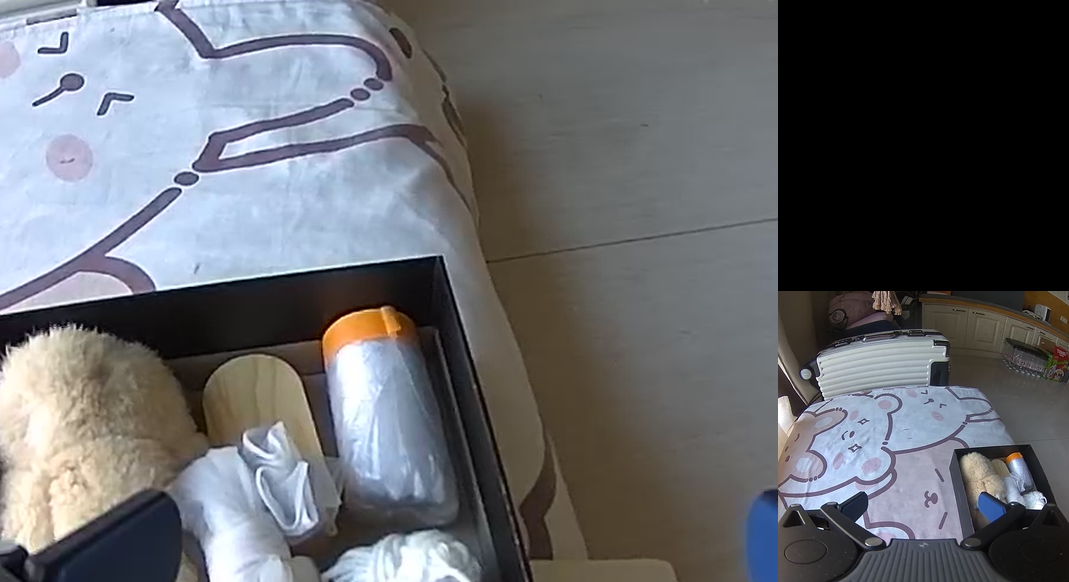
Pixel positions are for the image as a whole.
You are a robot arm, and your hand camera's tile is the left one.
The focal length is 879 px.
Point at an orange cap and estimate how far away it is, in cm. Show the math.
Pixel: (369, 327)
Edge pixels: (322, 341), (409, 318)
Apparent size = sqrt((409 - 322)^2 + (341 - 318)^2) = 90 px
Actual size: about 3.9 cm
Depth = focal length * actual size / apparent size = 879 * 3.9 / 90 = 38.1 cm
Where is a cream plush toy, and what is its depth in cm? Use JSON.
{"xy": [78, 420], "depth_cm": 29.2}
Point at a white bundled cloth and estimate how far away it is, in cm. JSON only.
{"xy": [255, 514], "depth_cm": 28.7}
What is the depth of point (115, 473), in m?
0.28
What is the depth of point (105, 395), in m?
0.30
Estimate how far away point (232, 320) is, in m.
0.36
